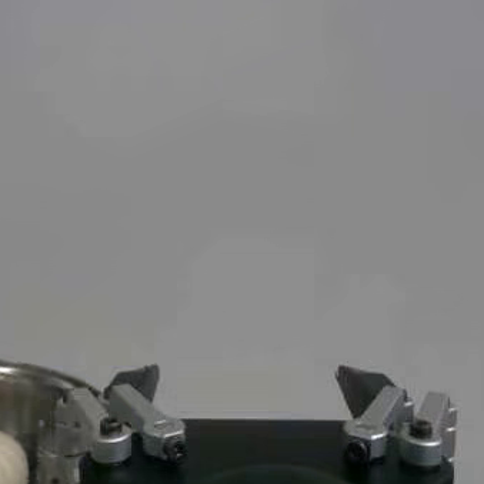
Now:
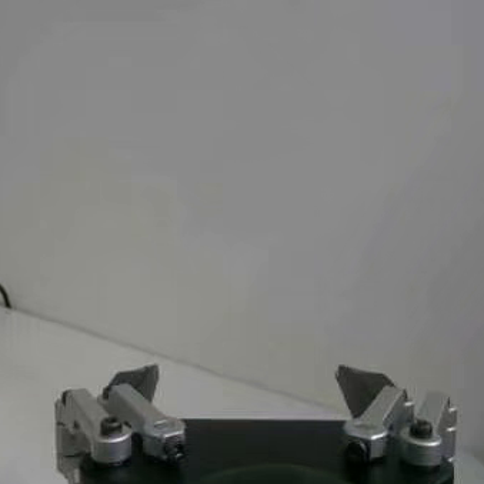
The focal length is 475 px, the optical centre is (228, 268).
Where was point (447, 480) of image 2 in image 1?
on the gripper
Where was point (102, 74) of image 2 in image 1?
[246, 263]
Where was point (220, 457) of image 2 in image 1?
on the gripper
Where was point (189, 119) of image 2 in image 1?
[346, 310]
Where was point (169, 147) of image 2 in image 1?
[324, 340]
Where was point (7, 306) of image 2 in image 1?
out of view
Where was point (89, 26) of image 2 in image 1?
[231, 215]
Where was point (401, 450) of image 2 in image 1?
on the gripper
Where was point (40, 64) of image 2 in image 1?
[182, 253]
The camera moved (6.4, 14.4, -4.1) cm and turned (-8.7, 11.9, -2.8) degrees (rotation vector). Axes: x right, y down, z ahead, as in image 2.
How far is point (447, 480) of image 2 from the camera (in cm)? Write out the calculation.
Match in image 1: it moves with the camera, so can't triangulate
Depth ~ 14.3 cm
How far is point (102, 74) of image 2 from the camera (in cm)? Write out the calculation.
Match in image 1: (246, 263)
Lens distortion: small
With the camera's turn undone = (246, 263) rotated by (8.7, -11.9, 2.8) degrees = (148, 188)
Shift in y = 188 - 74 = 114 px
Pixels from centre = 188 - 268 = -80 px
Depth = (focal length * move down - pixels from centre * move ahead) / shift = (475 * 14.4 - (-80) * (-4.1)) / 114 = (6840 - 328) / 114 = 6512 / 114 = 57.1 cm
